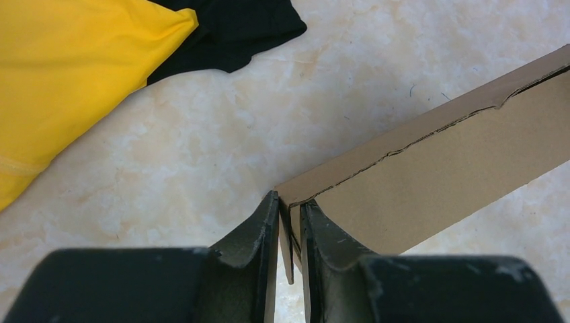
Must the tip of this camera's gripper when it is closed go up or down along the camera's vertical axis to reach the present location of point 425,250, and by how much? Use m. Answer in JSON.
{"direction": "down", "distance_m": 0.095}

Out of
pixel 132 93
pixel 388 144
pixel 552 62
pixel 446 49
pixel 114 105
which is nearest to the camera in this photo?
pixel 388 144

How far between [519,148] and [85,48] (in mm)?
418

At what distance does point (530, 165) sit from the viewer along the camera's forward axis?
19.7 cm

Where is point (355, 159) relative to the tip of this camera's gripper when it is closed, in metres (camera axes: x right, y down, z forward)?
(0.041, -0.021, 0.030)

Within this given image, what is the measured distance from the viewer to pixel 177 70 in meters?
0.366

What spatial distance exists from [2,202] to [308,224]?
0.368m

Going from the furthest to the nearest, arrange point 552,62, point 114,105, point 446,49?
point 446,49, point 114,105, point 552,62

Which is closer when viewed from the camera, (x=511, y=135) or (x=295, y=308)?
(x=511, y=135)

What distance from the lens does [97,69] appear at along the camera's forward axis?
0.312 metres

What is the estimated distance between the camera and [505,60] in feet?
1.403

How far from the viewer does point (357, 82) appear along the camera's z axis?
0.396m

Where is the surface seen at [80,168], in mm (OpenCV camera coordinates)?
(-248, 8, 340)

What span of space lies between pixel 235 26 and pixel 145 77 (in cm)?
13.1

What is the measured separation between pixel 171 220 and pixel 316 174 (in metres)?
0.240

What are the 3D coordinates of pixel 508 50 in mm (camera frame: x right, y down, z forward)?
(328, -166, 431)

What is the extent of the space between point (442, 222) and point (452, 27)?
1.204ft

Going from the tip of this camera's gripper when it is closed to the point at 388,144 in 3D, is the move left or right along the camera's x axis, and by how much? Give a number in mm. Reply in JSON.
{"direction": "right", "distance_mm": 63}

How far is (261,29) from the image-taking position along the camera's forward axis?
1.245 feet

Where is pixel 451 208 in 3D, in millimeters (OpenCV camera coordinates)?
(105, 30, 188)

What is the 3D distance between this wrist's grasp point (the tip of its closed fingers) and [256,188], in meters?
0.214

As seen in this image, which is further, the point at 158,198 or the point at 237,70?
the point at 237,70

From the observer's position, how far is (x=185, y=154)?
35.6cm

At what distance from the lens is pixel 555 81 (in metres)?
0.200

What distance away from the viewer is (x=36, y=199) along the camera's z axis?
0.329m

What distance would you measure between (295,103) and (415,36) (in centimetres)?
20.7

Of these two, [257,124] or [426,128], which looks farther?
[257,124]
